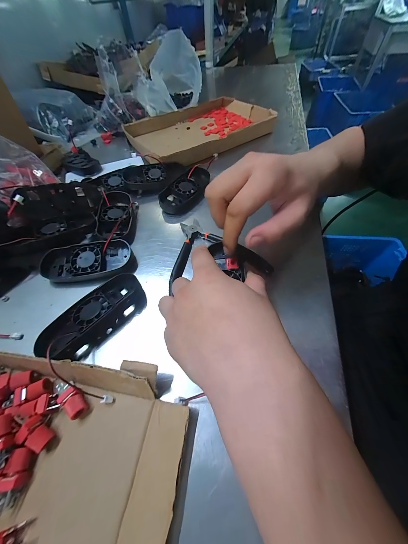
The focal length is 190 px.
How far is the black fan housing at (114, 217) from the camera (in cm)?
31.3
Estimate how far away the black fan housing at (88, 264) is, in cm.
26.0
